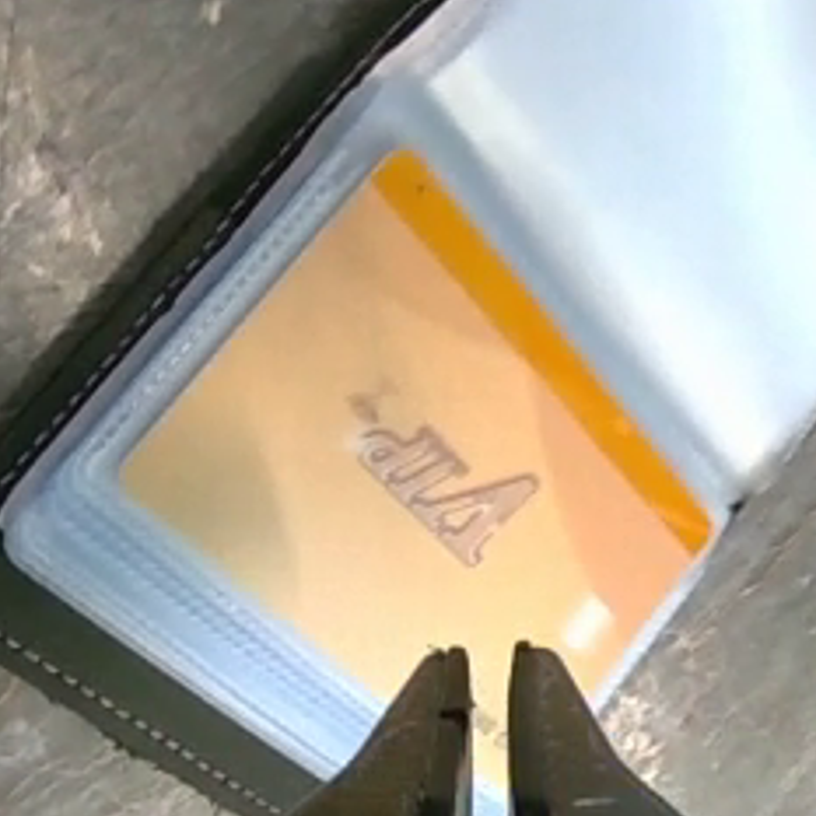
Width-wise, the yellow-orange credit card near 400,464 comes in at 5 cm.
Seen from the camera, the yellow-orange credit card near 400,464 lies at a depth of 18 cm.
